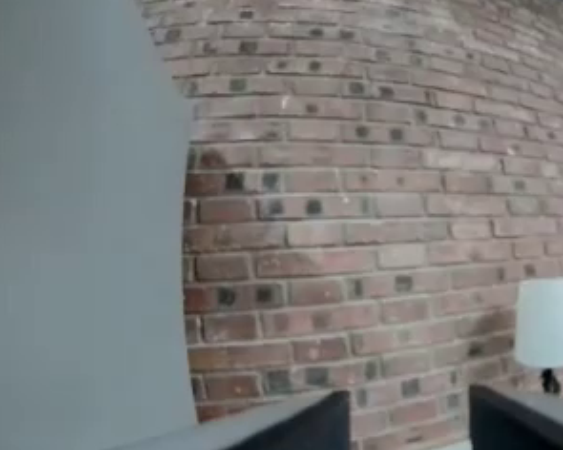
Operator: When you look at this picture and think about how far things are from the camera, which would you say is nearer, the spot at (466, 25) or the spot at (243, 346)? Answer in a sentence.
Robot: The spot at (243, 346) is closer to the camera.
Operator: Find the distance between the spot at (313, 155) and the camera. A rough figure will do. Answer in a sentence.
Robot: Its depth is about 62 centimeters.
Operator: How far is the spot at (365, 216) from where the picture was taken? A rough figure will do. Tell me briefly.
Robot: Maybe 59 centimeters.
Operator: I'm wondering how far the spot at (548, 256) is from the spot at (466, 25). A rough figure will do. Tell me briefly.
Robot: Close to 76 centimeters.
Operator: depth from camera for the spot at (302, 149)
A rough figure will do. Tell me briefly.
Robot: Maybe 63 centimeters.
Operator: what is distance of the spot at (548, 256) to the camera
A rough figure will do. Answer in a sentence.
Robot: I'd say 53 centimeters.
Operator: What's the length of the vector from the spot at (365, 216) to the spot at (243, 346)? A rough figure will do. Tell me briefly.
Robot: Roughly 36 centimeters in a straight line.
